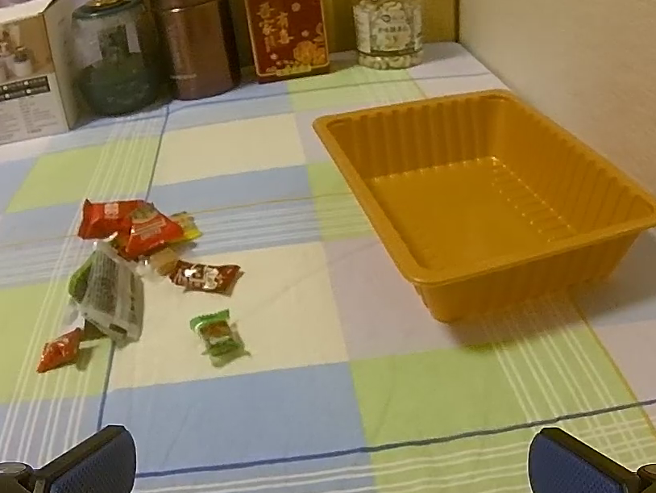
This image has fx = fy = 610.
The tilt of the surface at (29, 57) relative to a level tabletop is 89°.
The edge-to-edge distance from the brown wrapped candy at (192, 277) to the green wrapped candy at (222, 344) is 3.9 centimetres.
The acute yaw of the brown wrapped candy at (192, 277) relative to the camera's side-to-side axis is 6°.
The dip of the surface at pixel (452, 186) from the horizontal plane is 1°.
